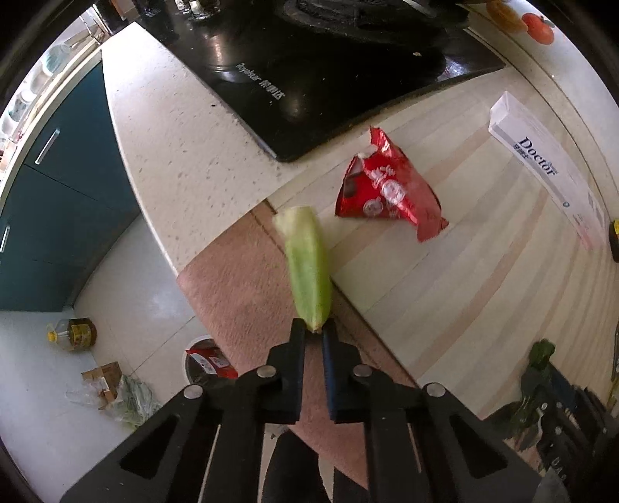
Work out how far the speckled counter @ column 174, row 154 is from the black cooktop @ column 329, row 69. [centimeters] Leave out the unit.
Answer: 16
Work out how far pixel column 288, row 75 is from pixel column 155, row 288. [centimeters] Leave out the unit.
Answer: 107
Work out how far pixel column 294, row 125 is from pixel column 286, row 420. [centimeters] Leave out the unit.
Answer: 18
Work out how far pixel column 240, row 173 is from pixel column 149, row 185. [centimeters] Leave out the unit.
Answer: 9
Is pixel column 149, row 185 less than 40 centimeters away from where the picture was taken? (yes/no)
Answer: Yes.
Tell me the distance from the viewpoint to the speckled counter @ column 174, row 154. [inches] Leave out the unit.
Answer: 7
